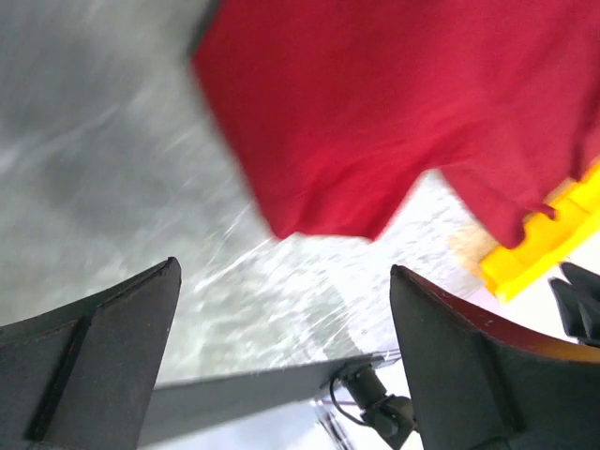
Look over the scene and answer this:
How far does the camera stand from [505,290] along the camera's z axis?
623 millimetres

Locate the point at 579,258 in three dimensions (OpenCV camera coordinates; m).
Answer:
(0.612, 0.067, 0.789)

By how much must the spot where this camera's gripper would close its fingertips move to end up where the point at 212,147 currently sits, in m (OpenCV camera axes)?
(-0.033, -0.053, 0.014)

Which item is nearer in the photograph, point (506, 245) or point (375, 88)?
point (375, 88)

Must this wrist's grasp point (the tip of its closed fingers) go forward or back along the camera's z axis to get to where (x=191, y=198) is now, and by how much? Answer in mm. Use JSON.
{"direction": "forward", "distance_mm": 29}

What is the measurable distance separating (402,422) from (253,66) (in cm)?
64.7

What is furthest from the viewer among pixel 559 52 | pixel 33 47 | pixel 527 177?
pixel 527 177

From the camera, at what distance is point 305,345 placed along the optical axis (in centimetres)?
44.3

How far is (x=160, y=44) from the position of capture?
0.400 feet

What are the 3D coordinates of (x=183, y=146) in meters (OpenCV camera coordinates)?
(-0.049, -0.034, 0.155)

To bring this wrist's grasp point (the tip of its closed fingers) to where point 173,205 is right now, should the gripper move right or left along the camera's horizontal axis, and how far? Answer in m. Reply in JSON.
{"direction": "left", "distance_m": 0.054}

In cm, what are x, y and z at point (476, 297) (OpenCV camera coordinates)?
(42.8, 16.9, 87.6)

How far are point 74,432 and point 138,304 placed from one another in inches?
1.44

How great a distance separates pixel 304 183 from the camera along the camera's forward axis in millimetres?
211

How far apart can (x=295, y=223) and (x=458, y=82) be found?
0.129 m

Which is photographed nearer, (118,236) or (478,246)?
(118,236)

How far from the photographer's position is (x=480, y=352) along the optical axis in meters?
0.075

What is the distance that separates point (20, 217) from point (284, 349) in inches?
12.70

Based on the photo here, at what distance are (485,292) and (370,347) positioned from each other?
0.382 metres

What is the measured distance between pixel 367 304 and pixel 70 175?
0.383 meters

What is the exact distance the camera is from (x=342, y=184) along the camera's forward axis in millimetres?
229

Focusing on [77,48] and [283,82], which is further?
[283,82]

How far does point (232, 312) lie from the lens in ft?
0.937

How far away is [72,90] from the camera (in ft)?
0.386

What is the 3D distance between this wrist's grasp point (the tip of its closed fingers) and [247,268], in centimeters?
10.6

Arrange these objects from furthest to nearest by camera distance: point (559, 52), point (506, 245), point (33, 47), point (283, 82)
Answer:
point (506, 245), point (559, 52), point (283, 82), point (33, 47)

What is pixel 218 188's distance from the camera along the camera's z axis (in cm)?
18.3
